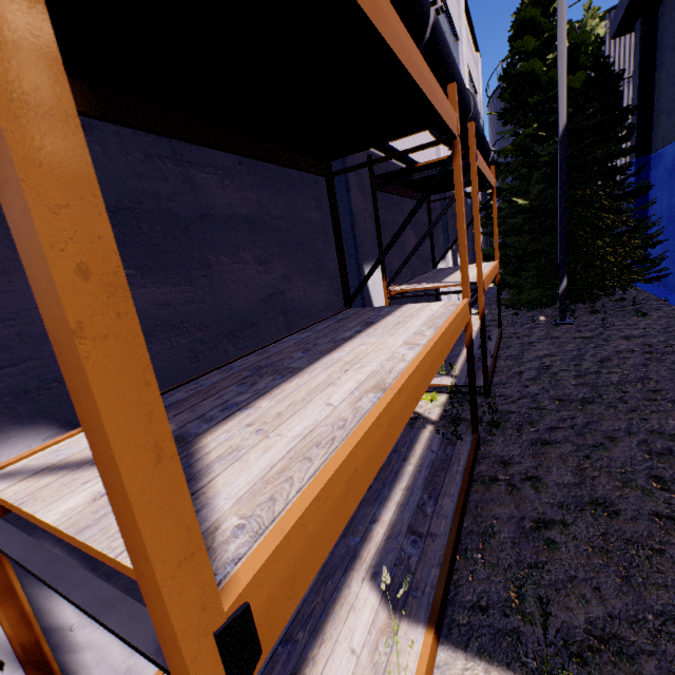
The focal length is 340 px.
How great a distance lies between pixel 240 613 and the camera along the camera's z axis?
0.85m

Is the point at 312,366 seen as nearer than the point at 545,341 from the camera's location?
Yes

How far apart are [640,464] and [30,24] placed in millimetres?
5981

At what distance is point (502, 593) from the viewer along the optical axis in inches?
117

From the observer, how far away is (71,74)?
2.09 m

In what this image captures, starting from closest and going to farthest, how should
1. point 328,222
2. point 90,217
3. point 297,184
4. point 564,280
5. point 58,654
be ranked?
point 90,217 < point 58,654 < point 297,184 < point 328,222 < point 564,280

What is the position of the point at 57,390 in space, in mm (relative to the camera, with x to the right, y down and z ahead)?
(-1766, 336, 2129)

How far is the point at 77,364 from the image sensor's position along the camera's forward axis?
0.58 meters

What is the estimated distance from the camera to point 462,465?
4.36 meters

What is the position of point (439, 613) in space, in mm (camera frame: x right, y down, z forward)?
(813, 2203, 2695)

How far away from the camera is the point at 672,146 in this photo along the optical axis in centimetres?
1159

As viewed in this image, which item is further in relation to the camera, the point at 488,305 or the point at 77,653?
the point at 488,305

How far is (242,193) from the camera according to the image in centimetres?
357

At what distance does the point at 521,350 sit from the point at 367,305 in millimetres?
5244

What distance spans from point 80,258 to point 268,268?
3.42m

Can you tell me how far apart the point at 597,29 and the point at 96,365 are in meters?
16.0

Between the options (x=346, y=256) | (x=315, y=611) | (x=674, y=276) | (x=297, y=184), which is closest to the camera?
(x=315, y=611)

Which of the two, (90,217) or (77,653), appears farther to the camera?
(77,653)

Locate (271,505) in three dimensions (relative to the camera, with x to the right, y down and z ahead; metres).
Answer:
(-0.23, 0.60, 1.20)

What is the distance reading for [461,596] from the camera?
2.99 meters

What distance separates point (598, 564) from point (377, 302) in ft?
14.6

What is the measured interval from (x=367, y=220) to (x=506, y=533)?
16.0 ft

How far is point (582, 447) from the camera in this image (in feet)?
15.3
